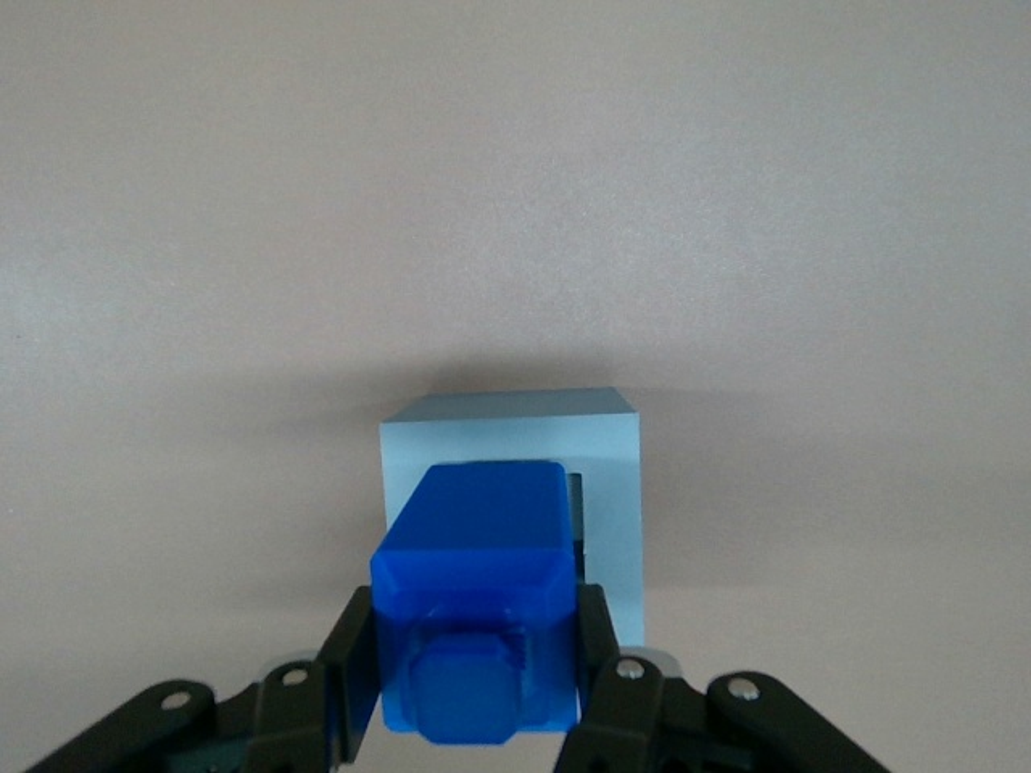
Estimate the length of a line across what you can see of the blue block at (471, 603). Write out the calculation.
Real size ≈ 4.4 cm
Opposite edges: (376, 609), (574, 598)
Size in pixels = √((574 - 376)² + (609 - 598)²) = 198 px
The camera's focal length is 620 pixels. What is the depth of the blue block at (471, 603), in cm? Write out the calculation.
Distance = focal length × real size / size in pixels = 620 × 4.4 / 198 = 13.8 cm
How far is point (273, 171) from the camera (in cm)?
28.3
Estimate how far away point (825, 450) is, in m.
0.290
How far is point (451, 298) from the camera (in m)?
0.287
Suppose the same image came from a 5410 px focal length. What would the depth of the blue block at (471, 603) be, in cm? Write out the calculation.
Distance = focal length × real size / size in pixels = 5410 × 4.4 / 198 = 120.2 cm
